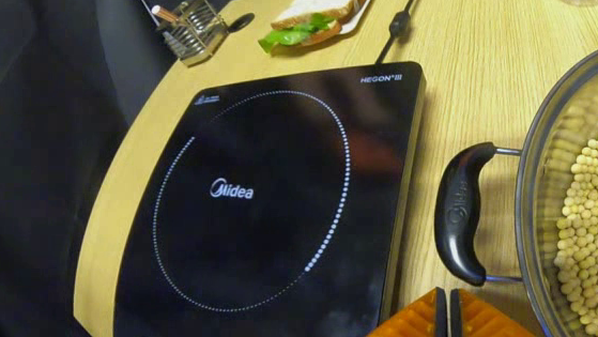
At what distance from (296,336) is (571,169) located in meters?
0.197

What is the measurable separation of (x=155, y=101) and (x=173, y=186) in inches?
12.02

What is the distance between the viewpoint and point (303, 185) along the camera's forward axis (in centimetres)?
22.2

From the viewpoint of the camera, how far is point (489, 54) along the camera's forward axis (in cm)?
25.8

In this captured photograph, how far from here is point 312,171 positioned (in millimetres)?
223

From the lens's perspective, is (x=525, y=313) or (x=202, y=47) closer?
(x=525, y=313)

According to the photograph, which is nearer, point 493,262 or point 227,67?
point 493,262

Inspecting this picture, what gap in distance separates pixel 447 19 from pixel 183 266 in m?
0.368

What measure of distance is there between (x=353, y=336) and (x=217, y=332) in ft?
0.323

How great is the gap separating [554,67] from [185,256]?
34.6cm

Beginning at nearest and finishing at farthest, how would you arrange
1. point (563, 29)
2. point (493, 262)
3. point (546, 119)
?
point (546, 119)
point (493, 262)
point (563, 29)

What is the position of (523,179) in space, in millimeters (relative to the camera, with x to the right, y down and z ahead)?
(96, 7, 124)

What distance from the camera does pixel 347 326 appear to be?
163 mm

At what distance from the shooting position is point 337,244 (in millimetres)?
188

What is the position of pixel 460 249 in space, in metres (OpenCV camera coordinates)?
(0.067, 0.042, 0.133)

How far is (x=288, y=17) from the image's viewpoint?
0.373m

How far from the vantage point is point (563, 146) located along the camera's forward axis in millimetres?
146

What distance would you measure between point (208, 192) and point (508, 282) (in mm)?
224

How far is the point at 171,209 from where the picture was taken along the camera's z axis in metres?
0.283

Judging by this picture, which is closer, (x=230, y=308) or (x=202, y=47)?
(x=230, y=308)

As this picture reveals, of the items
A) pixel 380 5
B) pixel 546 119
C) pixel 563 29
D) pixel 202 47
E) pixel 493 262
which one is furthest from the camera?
pixel 202 47

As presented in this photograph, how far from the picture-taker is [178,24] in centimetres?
47.5

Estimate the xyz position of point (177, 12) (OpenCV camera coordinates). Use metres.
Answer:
(-0.239, -0.280, 0.511)
